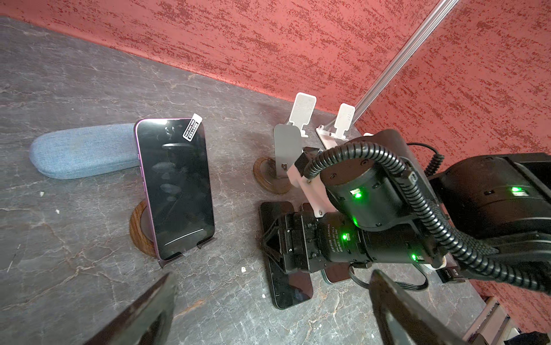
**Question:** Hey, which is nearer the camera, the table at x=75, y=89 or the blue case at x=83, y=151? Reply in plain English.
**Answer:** Measured from the camera, the closer of the table at x=75, y=89 and the blue case at x=83, y=151 is the blue case.

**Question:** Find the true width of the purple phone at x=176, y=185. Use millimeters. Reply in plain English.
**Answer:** A gripper closing on the purple phone at x=176, y=185 needs an opening of about 69 millimeters.

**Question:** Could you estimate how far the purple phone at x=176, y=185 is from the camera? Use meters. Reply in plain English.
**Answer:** The depth of the purple phone at x=176, y=185 is 0.216 meters.

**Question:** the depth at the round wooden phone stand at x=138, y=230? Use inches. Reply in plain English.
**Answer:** Relative to the camera, the round wooden phone stand at x=138, y=230 sits at a depth of 9.6 inches.

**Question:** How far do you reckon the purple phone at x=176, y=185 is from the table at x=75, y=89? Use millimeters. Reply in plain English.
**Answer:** The straight-line distance between the purple phone at x=176, y=185 and the table at x=75, y=89 is 299 millimeters.

